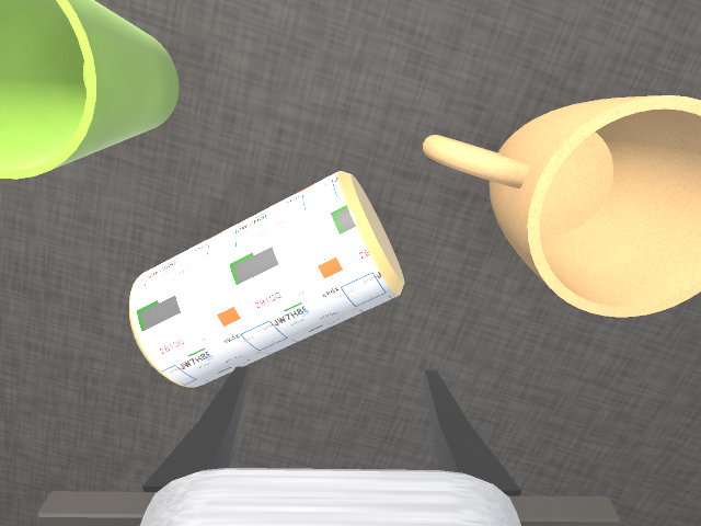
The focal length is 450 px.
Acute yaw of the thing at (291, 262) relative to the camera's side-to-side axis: 27 degrees
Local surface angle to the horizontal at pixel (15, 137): 83 degrees
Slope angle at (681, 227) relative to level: 88 degrees
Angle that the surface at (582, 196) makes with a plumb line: 90 degrees
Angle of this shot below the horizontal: 71 degrees
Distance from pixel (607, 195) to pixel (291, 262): 0.169 m
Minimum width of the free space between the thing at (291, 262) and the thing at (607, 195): 0.033 m
